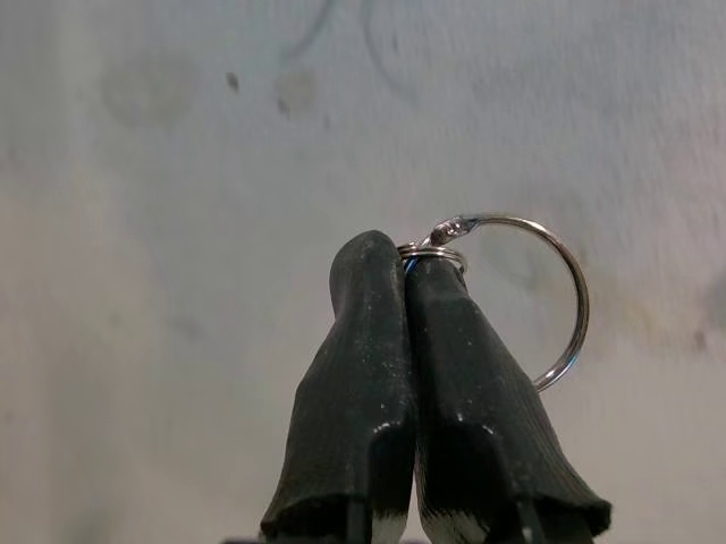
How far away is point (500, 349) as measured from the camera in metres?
0.07

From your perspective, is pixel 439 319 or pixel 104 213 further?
pixel 104 213

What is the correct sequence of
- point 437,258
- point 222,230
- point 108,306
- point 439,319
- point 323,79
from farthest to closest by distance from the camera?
point 108,306 → point 222,230 → point 323,79 → point 437,258 → point 439,319

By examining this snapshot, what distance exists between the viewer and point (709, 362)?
20.4 cm

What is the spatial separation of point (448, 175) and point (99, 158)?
24.3 cm

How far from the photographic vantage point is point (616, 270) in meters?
0.21

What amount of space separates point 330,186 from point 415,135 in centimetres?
5.6

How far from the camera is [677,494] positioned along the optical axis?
0.23 m

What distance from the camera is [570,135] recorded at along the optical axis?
198 mm

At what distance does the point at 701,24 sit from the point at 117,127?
12.41 inches

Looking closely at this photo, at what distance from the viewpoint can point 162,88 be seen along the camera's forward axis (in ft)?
0.90

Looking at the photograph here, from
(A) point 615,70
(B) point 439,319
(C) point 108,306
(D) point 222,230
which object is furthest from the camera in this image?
(C) point 108,306

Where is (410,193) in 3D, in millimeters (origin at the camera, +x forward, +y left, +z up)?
(234, -24, 38)

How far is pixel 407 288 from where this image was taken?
0.09 metres

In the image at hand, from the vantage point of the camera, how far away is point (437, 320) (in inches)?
2.77

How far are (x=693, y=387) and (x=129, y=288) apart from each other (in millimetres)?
358

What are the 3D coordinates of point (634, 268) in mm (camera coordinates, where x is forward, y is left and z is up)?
(204, -123, 0)

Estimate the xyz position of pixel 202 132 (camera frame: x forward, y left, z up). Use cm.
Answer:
(27.4, 9.6, 8.1)

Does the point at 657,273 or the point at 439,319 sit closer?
the point at 439,319

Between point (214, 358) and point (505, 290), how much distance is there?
0.702ft

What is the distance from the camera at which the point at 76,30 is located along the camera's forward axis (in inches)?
11.22

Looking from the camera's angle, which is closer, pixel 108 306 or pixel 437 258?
pixel 437 258

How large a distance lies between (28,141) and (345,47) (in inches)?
10.28
